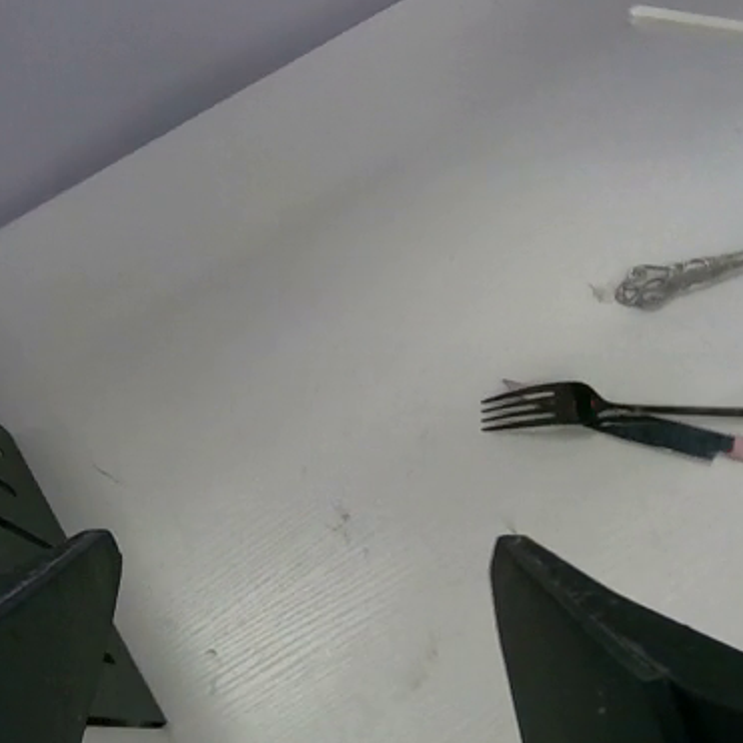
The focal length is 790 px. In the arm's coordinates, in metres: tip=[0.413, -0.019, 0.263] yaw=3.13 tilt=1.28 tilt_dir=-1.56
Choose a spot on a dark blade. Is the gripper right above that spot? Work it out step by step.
Dark blade: pixel (643, 429)
Where the gripper would land: (356, 692)
Error right in the picture ≈ 0.151 m
Error up in the picture ≈ 0.129 m
Picture right, in the arm's axes = (cos(yaw), sin(yaw)) = (cos(3.13), sin(3.13)) = (-1.000, 0.012)
Picture up, in the arm's axes = (-sin(yaw), cos(yaw)) = (-0.012, -1.000)
Move = error right × picture right + error up × picture up = 0.151 × (-1.000, 0.012) + 0.129 × (-0.012, -1.000) = (-0.153, -0.127) m
New position = tip + move = (0.413, -0.019) + (-0.153, -0.127) = (0.260, -0.146) m
Distance to move = √((-0.153)² + (-0.127)²) = 0.199 m
Lined up (within 0.02 m)? 0.199 ≥ 0.02, so no
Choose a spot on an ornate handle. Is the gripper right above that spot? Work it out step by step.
Ornate handle: pixel (651, 287)
Where the gripper would land: (356, 692)
Error right in the picture ≈ 0.167 m
Error up in the picture ≈ 0.215 m
Picture right, in the arm's axes = (cos(yaw), sin(yaw)) = (cos(3.13), sin(3.13)) = (-1.000, 0.012)
Picture up, in the arm's axes = (-sin(yaw), cos(yaw)) = (-0.012, -1.000)
Move = error right × picture right + error up × picture up = 0.167 × (-1.000, 0.012) + 0.215 × (-0.012, -1.000) = (-0.170, -0.213) m
New position = tip + move = (0.413, -0.019) + (-0.170, -0.213) = (0.243, -0.232) m
Distance to move = √((-0.170)² + (-0.213)²) = 0.273 m
Lined up (within 0.02 m)? 0.273 ≥ 0.02, so no
